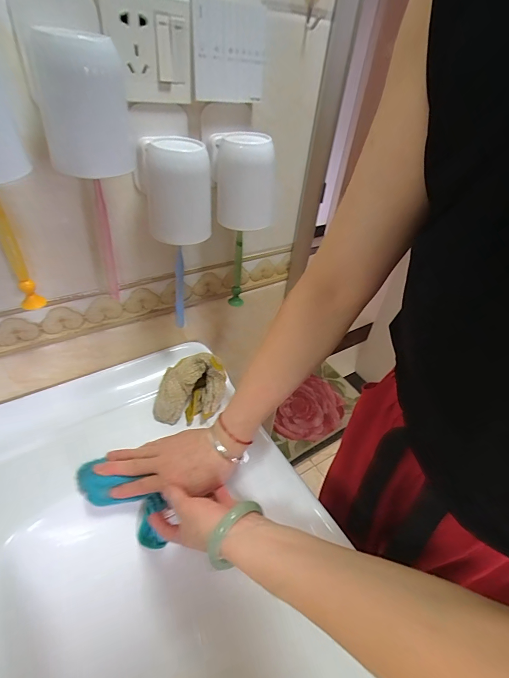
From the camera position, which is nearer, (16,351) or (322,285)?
(322,285)

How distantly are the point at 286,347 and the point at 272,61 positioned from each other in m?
0.337

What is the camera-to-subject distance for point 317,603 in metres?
0.257

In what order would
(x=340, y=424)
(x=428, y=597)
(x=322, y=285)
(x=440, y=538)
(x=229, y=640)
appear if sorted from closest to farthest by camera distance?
(x=428, y=597)
(x=322, y=285)
(x=440, y=538)
(x=229, y=640)
(x=340, y=424)

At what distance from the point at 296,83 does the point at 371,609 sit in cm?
55.2

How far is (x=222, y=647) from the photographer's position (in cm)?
43.0

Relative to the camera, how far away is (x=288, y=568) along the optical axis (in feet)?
0.907

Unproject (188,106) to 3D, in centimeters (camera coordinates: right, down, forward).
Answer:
(-7.4, -26.2, 39.3)

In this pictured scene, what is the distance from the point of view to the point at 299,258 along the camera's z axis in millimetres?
645

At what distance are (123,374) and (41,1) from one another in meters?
0.436

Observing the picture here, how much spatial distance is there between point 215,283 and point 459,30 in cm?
42.4

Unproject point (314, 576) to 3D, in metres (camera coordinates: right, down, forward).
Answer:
(0.045, 0.180, 0.264)

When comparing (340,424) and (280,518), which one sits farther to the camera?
(340,424)

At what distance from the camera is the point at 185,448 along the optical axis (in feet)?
1.414

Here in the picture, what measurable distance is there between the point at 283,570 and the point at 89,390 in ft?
1.271

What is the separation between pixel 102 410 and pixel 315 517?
34.1 centimetres

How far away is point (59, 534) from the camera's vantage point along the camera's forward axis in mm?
420

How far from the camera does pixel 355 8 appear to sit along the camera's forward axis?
1.407ft

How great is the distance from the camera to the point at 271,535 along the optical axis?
31.1 centimetres

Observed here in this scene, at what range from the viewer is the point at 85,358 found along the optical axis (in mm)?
521

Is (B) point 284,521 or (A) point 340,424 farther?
(A) point 340,424

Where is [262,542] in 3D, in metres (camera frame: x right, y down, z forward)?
(0.007, 0.178, 0.304)

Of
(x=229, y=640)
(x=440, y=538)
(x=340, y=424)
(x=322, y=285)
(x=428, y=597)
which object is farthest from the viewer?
(x=340, y=424)
